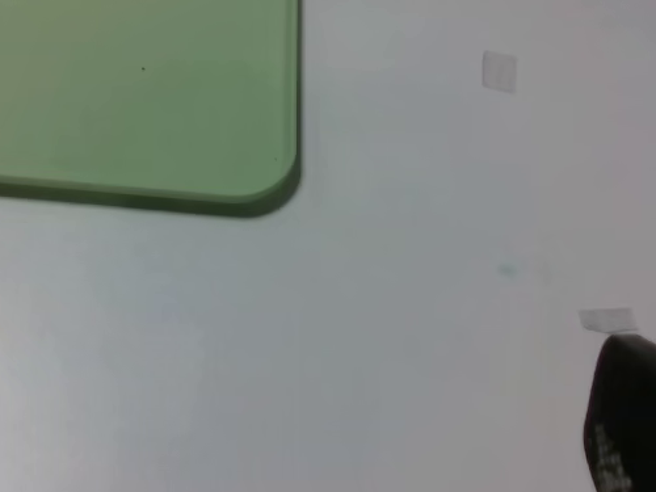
pixel of the pale-green tray ... [80, 38]
